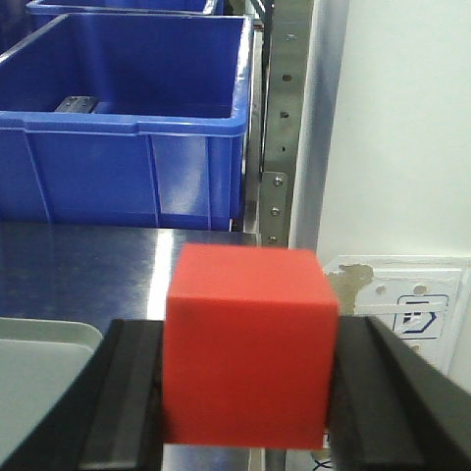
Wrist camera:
For the grey tray at column 0, row 372 to be deleted by the crop, which half of the frame should be trimmed off, right or left?
Options: left | right
Answer: left
If the robot grabbed at the view's centre and missed the grey tray at column 0, row 372, on which side of the grey tray at column 0, row 372 did that attempt land, left or right?
Options: left | right
Answer: right
